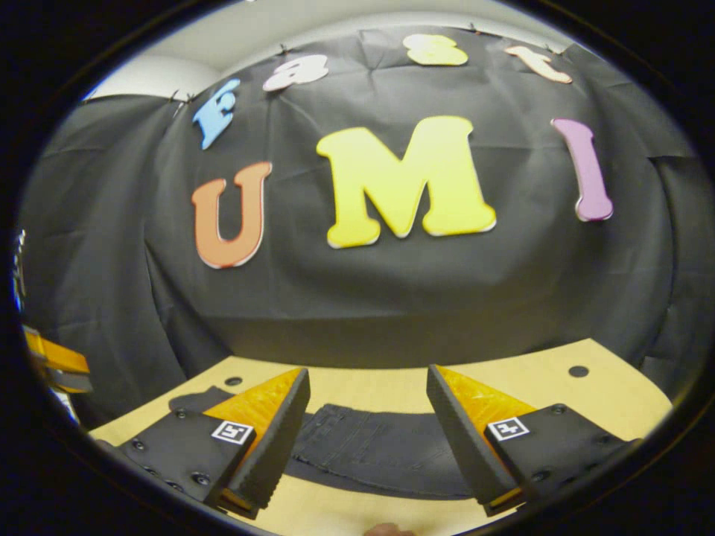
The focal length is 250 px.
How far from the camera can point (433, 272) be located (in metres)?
0.55

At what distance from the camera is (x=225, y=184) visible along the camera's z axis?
2.087 feet

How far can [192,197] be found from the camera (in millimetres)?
635

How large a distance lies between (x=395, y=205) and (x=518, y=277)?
1.161ft

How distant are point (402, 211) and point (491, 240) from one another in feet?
0.72

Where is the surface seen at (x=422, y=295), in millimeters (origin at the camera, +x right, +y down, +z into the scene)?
(156, 71, 567)

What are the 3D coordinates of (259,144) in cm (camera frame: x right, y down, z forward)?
(-29.8, -44.6, 62.8)

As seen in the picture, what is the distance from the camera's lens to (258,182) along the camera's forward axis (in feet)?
2.09

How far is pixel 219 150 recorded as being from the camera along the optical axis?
63.4 cm

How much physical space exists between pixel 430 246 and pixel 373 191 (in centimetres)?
20.0

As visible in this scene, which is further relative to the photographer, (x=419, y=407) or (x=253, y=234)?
(x=253, y=234)

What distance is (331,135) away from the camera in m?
0.57

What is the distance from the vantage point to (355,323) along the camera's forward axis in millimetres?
616

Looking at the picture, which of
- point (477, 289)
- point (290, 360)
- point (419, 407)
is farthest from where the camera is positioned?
point (290, 360)

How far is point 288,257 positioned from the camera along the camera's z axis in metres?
0.64

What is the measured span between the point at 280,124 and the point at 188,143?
0.39 m

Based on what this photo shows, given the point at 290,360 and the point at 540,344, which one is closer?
the point at 540,344
